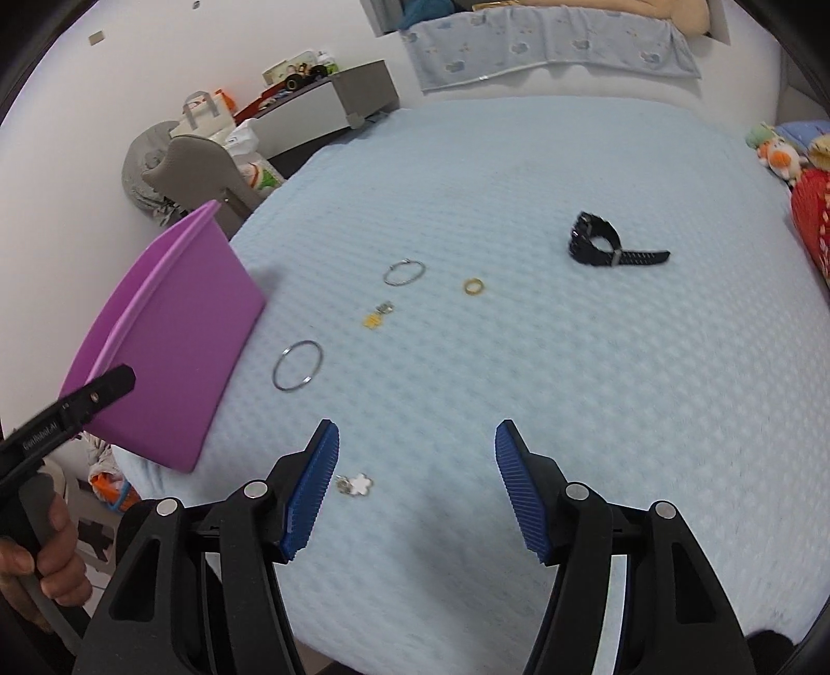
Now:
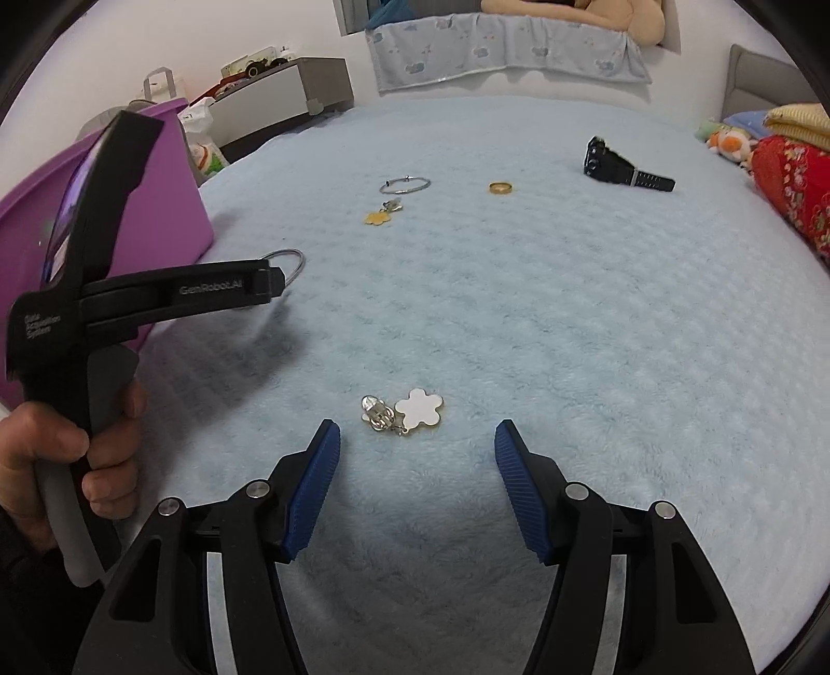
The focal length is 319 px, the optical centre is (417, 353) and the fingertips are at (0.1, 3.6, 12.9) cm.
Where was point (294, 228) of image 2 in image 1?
[319, 315]
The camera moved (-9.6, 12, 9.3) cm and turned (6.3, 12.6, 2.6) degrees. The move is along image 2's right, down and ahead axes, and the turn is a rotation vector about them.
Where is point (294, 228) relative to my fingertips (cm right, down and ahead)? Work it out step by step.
Match in image 1: (319, 315)
Lens distortion: too large to triangulate
Depth: about 27.0 cm
Right of the camera: about -11.6 cm
Down from the camera: about -11.9 cm
From the fingertips = (right, down, depth) - fingertips = (-11.6, -11.9, 27.0) - (0.1, 3.6, 12.9) = (-11.7, -15.5, 14.1) cm
Is that point where the fingertips would close? no
